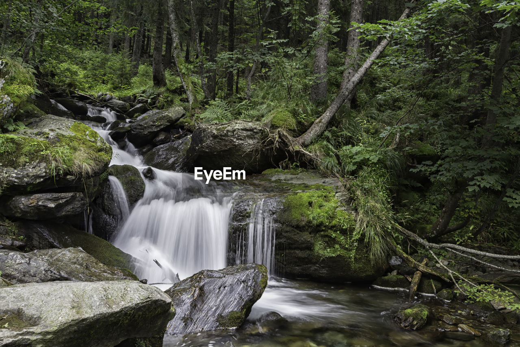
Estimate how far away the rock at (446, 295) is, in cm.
528.5
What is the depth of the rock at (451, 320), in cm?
445.3
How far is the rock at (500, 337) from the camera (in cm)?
390.4
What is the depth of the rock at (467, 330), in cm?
420.7
